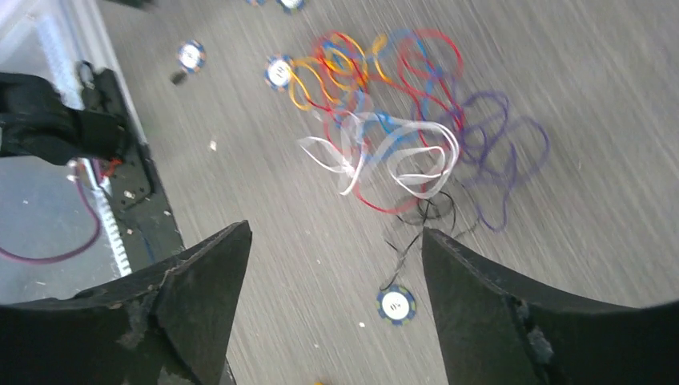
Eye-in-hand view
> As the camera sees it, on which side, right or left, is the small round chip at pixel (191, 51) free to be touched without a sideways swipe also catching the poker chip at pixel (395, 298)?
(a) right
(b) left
(b)
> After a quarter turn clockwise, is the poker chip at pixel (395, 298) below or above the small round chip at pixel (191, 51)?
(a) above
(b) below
(b)
